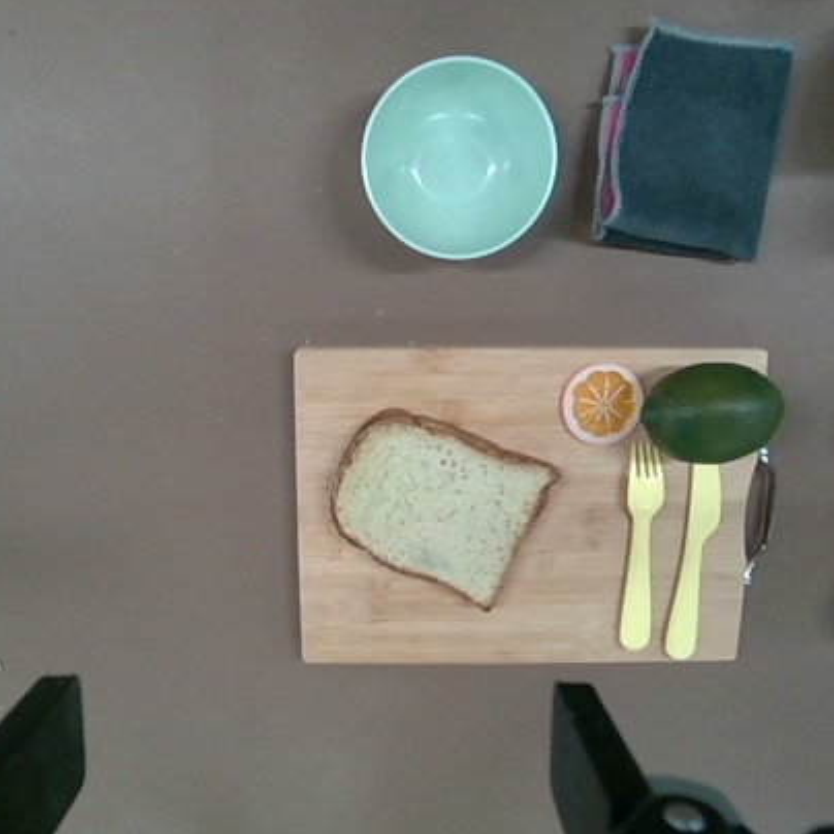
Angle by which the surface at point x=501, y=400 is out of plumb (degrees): 89
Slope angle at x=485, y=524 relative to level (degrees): 7
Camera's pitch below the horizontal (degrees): 77
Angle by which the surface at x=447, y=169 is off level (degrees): 5
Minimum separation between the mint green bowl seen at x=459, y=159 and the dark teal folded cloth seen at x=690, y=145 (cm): 3.5
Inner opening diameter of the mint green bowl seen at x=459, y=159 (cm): 10.9
